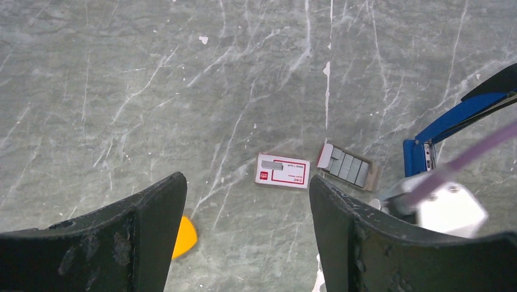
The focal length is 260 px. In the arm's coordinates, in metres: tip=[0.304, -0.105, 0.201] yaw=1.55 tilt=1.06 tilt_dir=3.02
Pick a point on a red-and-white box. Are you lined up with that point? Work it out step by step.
Red-and-white box: at (282, 171)
Where the gripper would land if lowered straight down: (225, 184)
Offset right in the picture ~ 0.072 m
Offset up in the picture ~ 0.016 m
Picture right, in the arm's axes = (cos(yaw), sin(yaw)) = (cos(1.55), sin(1.55)) = (0.021, 1.000)
Picture up, in the arm's axes = (-sin(yaw), cos(yaw)) = (-1.000, 0.021)
Move = offset right * picture right + offset up * picture up = 0.072 * (0.021, 1.000) + 0.016 * (-1.000, 0.021) = (-0.014, 0.072) m
Target = tip + move = (0.304, -0.105) + (-0.014, 0.072) = (0.290, -0.033) m
Distance to move = sqrt((-0.014)**2 + 0.072**2) = 0.073 m
Lined up (within 0.02 m)? 0.073 >= 0.02, so no
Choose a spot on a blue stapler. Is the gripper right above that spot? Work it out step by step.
Blue stapler: at (494, 94)
Where the gripper would land if lowered straight down: (225, 184)
Offset right in the picture ~ 0.263 m
Offset up in the picture ~ 0.092 m
Picture right, in the arm's axes = (cos(yaw), sin(yaw)) = (cos(1.55), sin(1.55)) = (0.021, 1.000)
Picture up, in the arm's axes = (-sin(yaw), cos(yaw)) = (-1.000, 0.021)
Move = offset right * picture right + offset up * picture up = 0.263 * (0.021, 1.000) + 0.092 * (-1.000, 0.021) = (-0.086, 0.265) m
Target = tip + move = (0.304, -0.105) + (-0.086, 0.265) = (0.218, 0.160) m
Distance to move = sqrt((-0.086)**2 + 0.265**2) = 0.279 m
Lined up (within 0.02 m)? 0.279 >= 0.02, so no
